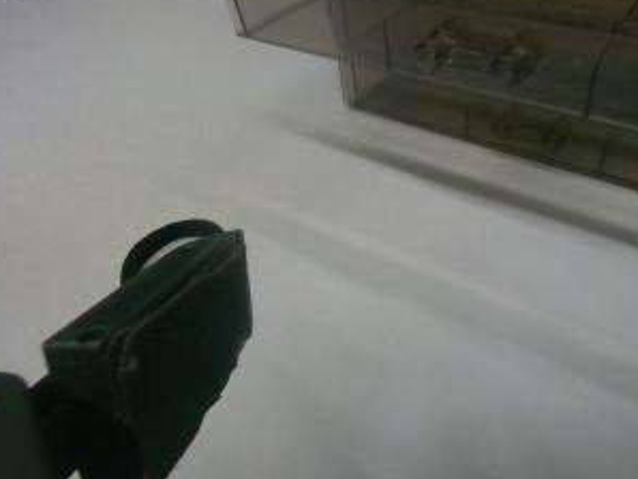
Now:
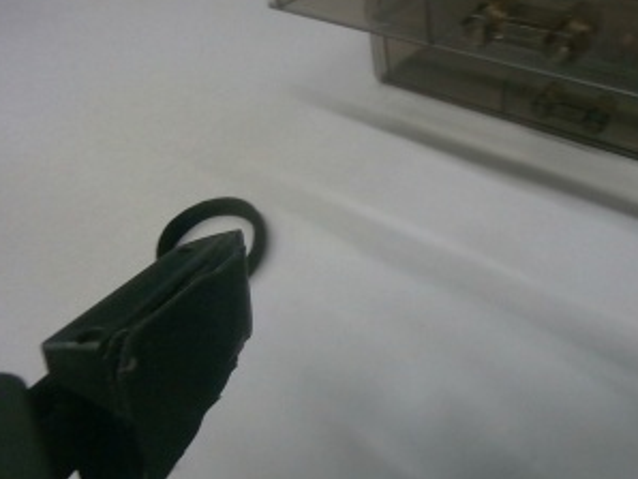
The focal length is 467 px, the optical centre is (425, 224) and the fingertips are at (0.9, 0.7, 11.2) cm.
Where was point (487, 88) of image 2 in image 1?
[450, 112]
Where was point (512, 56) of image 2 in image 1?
[465, 80]
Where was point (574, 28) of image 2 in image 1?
[517, 53]
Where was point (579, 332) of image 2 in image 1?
[546, 346]
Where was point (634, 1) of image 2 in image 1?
[571, 28]
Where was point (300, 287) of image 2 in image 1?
[268, 305]
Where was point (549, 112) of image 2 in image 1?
[508, 134]
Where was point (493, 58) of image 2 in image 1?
[449, 82]
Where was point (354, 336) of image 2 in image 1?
[324, 352]
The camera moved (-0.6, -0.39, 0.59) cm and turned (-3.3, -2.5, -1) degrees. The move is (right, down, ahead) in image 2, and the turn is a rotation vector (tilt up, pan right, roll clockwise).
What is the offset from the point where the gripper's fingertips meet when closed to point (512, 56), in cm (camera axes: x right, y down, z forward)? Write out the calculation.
Match in image 1: (465, 80)
Lens distortion: small
Without the rotation = (465, 80) rotated by (3.3, 2.5, 1) degrees = (489, 50)
Parallax in x = 489 - 512 = -23 px
Pixels from centre = 489 - 425 = 64 px
Depth = (focal length × move right - pixels from centre × move ahead) / parallax = (467 × (-0.6) - 64 × 0.59) / (-23) = (-280.2 - 37.76) / (-23) = -317.96 / (-23) = 13.8 cm
Right of the camera = (x - centre x) × depth / focal length = (512 - 425) × 13.8 / 467 = 2.6 cm
Down from the camera = (y - centre y) × depth / focal length = (56 - 224) × 13.8 / 467 = -5.0 cm
Offset = (right, down, depth) - fingertips = (2.6, -5.0, 13.8) - (0.9, 0.7, 11.2) = (1.7, -5.7, 2.6) cm
Between the fingers? no
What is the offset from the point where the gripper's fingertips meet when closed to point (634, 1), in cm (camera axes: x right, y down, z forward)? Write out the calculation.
Match in image 1: (571, 28)
Lens distortion: small
Without the rotation = (571, 28) rotated by (3.3, 2.5, 1) degrees = (602, -5)
Parallax in x = 602 - 634 = -32 px
Pixels from centre = 602 - 425 = 177 px
Depth = (focal length × move right - pixels from centre × move ahead) / parallax = (467 × (-0.6) - 177 × 0.59) / (-32) = (-280.2 - 104.43) / (-32) = -384.63 / (-32) = 12.0 cm
Right of the camera = (x - centre x) × depth / focal length = (634 - 425) × 12.0 / 467 = 5.4 cm
Down from the camera = (y - centre y) × depth / focal length = (1 - 224) × 12.0 / 467 = -5.7 cm
Offset = (right, down, depth) - fingertips = (5.4, -5.7, 12.0) - (0.9, 0.7, 11.2) = (4.5, -6.4, 0.8) cm
Between the fingers? no
